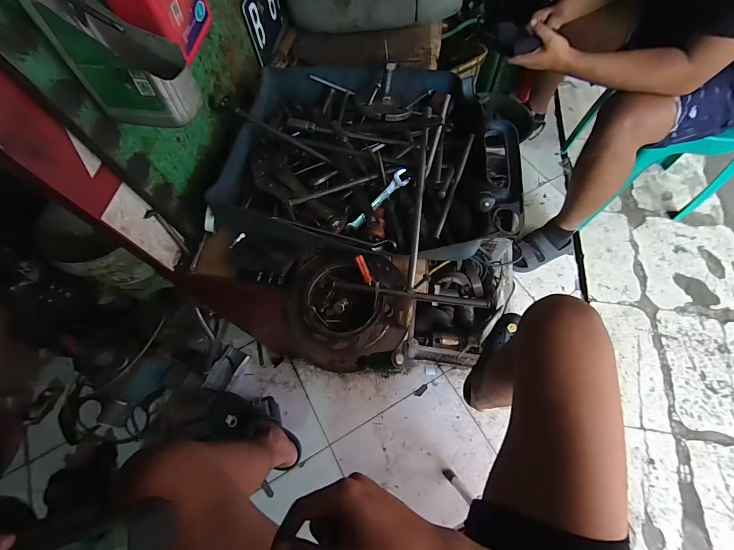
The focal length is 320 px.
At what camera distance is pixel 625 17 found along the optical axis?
1.015 m

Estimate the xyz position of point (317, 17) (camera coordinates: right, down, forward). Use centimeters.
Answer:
(-11.2, -57.5, 70.9)

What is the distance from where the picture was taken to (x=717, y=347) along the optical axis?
1099mm

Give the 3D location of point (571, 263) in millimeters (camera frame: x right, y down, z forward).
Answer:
(746, -42, 1156)

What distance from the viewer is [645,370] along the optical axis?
1.071 metres

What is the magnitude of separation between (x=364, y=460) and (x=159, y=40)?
1000mm

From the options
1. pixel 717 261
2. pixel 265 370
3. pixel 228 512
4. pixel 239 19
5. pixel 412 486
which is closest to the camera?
pixel 228 512

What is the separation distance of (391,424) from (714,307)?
1.259 metres

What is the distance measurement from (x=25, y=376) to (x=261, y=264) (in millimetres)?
1308

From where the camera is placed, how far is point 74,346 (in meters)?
0.890

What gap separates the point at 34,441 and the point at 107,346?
1.637ft

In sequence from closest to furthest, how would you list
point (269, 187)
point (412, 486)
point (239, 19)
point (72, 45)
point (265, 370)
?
point (72, 45) < point (269, 187) < point (239, 19) < point (412, 486) < point (265, 370)

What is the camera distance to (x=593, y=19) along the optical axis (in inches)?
43.11

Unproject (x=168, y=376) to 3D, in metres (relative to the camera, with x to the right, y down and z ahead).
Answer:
(-0.582, 0.297, 0.929)

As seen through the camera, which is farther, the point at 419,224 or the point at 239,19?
the point at 239,19

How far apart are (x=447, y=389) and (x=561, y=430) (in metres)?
0.631

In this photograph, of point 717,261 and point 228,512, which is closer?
point 228,512

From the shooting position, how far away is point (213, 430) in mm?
806

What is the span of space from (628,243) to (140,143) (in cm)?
160.7

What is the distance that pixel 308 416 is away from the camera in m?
0.984

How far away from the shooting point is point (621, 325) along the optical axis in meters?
1.137

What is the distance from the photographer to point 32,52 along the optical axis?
0.275 metres
